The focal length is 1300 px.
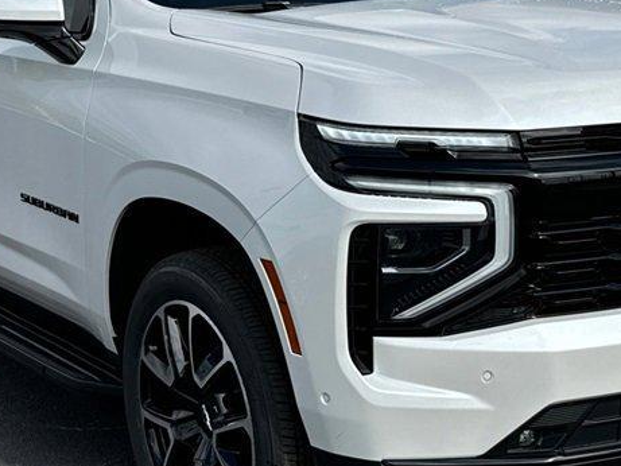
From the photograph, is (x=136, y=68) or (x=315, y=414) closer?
(x=315, y=414)

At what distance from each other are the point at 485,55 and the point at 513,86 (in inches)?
8.0

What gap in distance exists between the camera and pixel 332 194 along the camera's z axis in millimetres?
2844

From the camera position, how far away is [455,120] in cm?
278

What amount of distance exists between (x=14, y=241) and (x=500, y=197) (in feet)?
6.84

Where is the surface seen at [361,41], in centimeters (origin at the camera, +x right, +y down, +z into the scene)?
(13, -47, 315)

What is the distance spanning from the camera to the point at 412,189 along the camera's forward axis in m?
2.80

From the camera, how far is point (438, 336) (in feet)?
9.38

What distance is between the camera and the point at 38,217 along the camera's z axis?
13.6ft

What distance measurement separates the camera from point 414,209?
279cm

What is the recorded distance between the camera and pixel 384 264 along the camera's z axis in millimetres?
2837

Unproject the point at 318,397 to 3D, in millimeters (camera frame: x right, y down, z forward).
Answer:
(19, 374, 2960)

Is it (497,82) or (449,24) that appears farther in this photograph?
(449,24)

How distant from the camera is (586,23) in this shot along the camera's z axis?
136 inches

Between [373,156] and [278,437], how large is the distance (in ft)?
2.41

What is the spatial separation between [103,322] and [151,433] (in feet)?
1.30

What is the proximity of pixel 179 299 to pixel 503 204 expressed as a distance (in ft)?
3.24

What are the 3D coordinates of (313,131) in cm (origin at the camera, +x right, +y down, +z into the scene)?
(1, -23, 293)

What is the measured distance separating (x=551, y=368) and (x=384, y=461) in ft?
1.41

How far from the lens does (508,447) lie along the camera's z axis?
9.57ft
